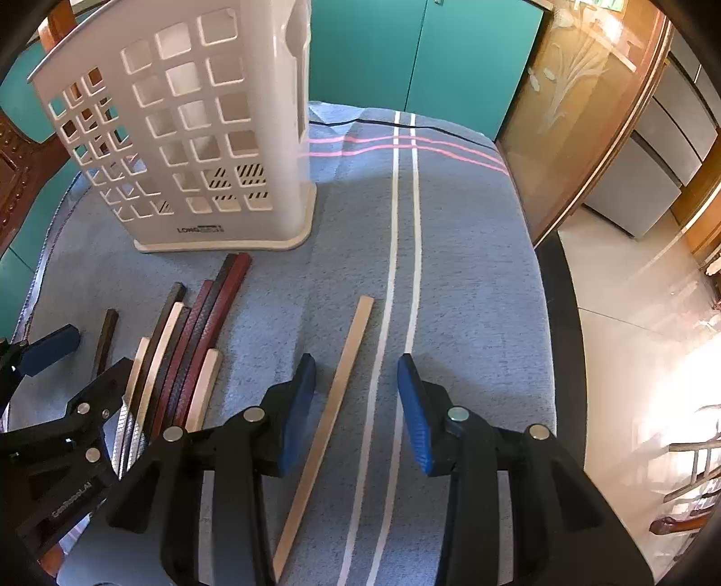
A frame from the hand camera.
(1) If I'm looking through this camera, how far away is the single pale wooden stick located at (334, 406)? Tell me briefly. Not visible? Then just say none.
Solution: Looks like 0.117 meters.
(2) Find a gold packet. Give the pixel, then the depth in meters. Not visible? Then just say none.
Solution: none
